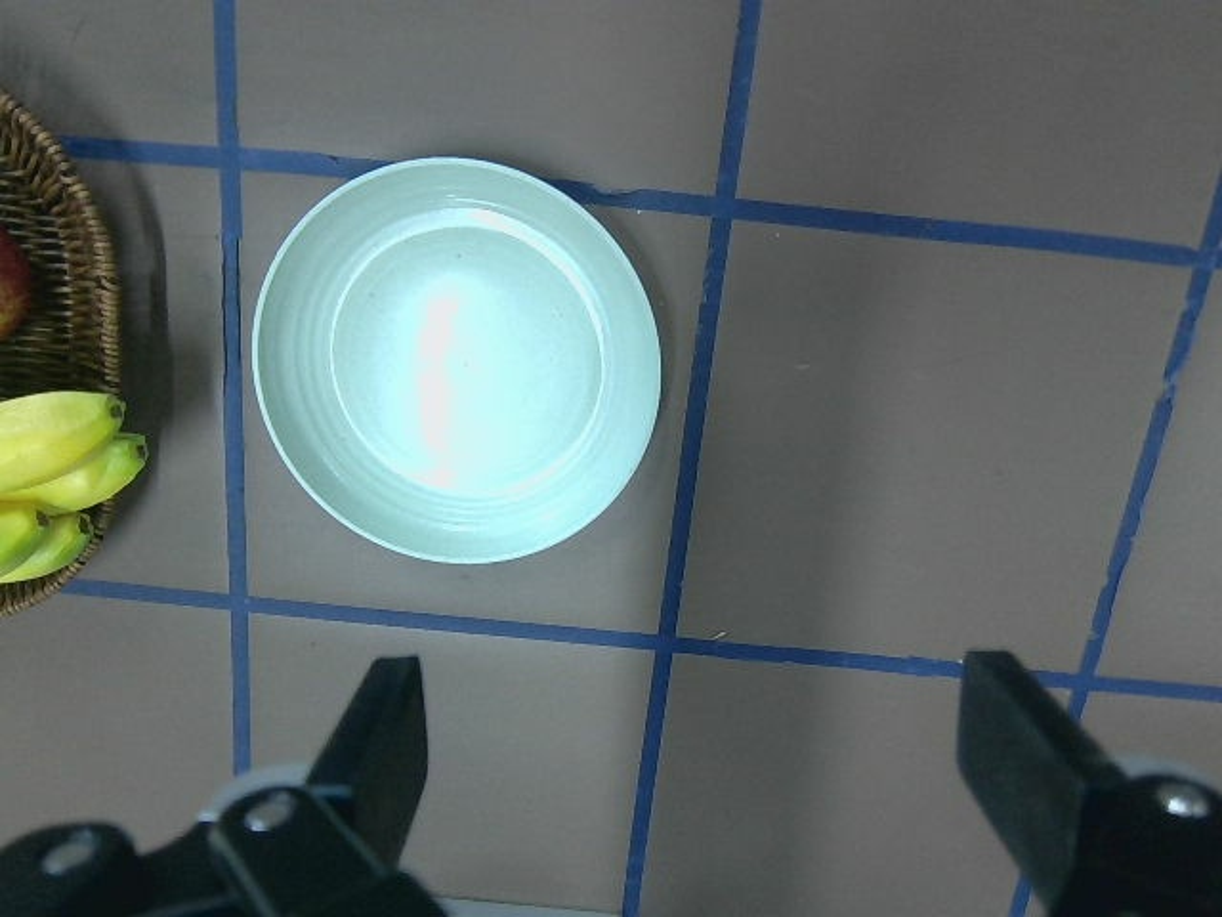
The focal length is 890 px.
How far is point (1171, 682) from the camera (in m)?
0.504
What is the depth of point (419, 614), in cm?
49.2
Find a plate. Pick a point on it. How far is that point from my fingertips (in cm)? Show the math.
Where the fingertips would meet: at (690, 672), depth ≈ 15.9 cm
Plate: at (457, 360), depth ≈ 44.3 cm
Forward = object depth − fingertip depth = 44.3 − 15.9 = 28.4 cm
Right of the fingertips ≈ -9.5 cm
Down from the fingertips ≈ -8.6 cm
Straight-line distance = √(forward² + right² + down²) = √(28.4² + (-9.5)² + (-8.6)²) = 31.2 cm
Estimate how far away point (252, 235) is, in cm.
43.3
